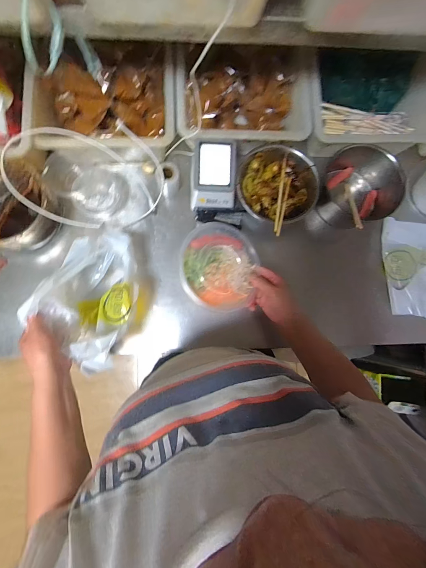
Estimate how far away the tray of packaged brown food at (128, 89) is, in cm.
56.7
